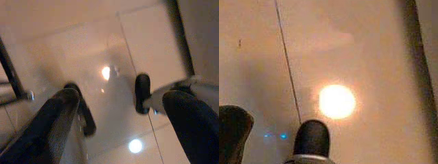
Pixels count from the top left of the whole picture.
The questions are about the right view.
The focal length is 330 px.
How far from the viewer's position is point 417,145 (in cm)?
63.8

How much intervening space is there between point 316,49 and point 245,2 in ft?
0.51

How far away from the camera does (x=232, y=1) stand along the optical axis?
61.5 centimetres

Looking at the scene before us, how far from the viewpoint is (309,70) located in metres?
0.62

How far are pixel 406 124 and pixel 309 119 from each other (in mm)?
187

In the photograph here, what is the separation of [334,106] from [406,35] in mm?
193

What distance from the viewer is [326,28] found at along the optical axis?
0.62 m

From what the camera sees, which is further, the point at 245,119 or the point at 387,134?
the point at 387,134

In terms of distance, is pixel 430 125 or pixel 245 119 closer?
pixel 245 119

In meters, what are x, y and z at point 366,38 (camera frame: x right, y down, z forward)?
(0.071, -0.082, 0.627)

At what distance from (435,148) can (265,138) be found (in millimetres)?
328

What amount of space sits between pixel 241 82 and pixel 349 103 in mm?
207

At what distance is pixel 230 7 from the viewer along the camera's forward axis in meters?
0.61

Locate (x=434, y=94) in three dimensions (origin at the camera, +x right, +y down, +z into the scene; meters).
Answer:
(0.196, 0.023, 0.612)

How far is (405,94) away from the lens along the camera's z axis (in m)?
0.63

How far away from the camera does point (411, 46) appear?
2.072 ft

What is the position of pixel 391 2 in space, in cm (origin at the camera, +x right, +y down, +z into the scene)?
(11.9, -14.9, 62.8)

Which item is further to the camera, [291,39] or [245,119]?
[291,39]

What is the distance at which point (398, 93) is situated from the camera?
24.94 inches

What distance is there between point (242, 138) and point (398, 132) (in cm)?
56.9

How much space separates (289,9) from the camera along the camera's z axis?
61.9 cm
